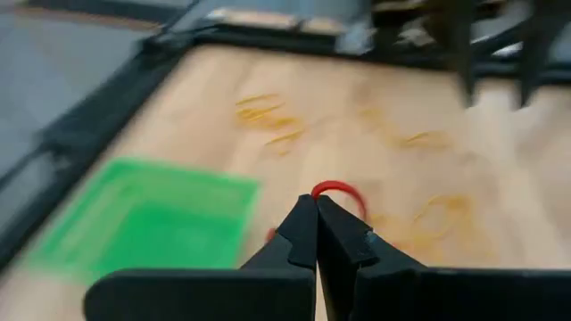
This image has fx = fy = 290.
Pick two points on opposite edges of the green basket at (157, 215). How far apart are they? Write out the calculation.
True size ≈ 15.5 cm
Edges: (65, 212), (242, 242)
Size in pixels = √((242 − 65)² + (242 − 212)²) = 180 px
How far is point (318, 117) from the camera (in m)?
0.427
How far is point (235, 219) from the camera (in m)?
0.298
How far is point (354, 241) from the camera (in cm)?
7.0
